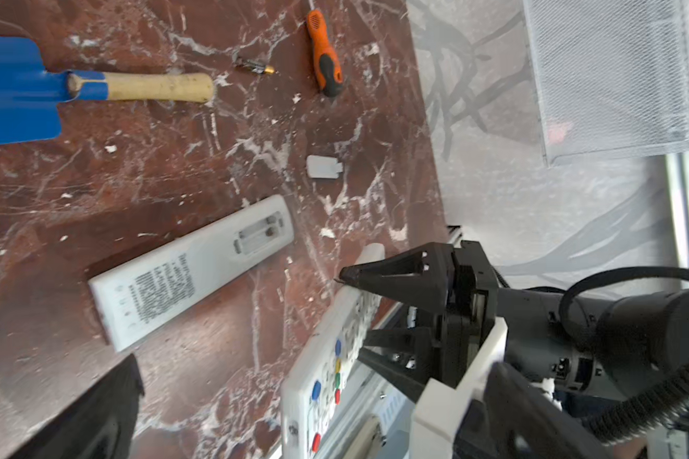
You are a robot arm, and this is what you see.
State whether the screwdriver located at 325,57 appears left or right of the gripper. right
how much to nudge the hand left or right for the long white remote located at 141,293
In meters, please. 0.116 meters left
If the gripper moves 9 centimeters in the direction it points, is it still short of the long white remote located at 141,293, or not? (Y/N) Y
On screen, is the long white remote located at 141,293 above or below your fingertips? above
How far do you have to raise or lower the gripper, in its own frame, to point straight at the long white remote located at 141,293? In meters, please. 0.086 meters down
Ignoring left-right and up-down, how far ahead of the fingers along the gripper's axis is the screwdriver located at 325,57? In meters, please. 0.391 meters
